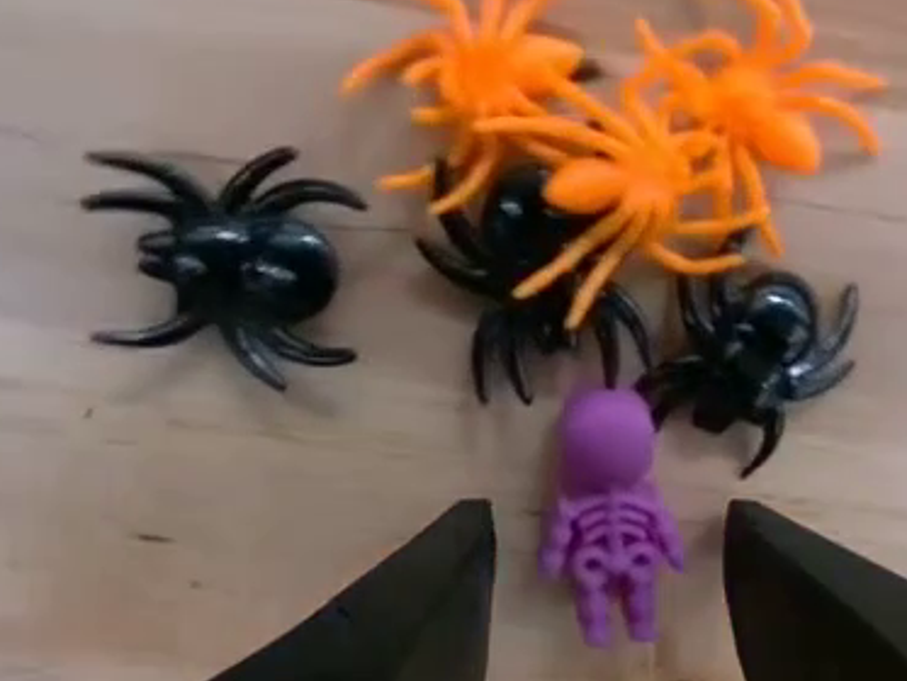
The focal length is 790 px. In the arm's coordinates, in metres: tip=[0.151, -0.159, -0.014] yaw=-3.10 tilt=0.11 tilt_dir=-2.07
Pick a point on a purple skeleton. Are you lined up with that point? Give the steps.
Purple skeleton: at (606, 533)
Where the gripper would land: (618, 530)
Gap right in the picture ≈ -0.003 m
Gap up in the picture ≈ 0.004 m
Picture right, in the arm's axes = (cos(yaw), sin(yaw)) = (cos(-3.10), sin(-3.10)) = (-0.999, -0.042)
Picture up, in the arm's axes = (-sin(yaw), cos(yaw)) = (0.042, -0.999)
Move = gap right × picture right + gap up × picture up = -0.003 × (-0.999, -0.042) + 0.004 × (0.042, -0.999) = (0.003, -0.004) m
Goal = tip + move = (0.151, -0.159) + (0.003, -0.004) = (0.154, -0.163) m
Length of the move = √(0.003² + (-0.004)²) = 0.005 m
Lined up (within 0.02 m)? 0.005 < 0.02, so yes
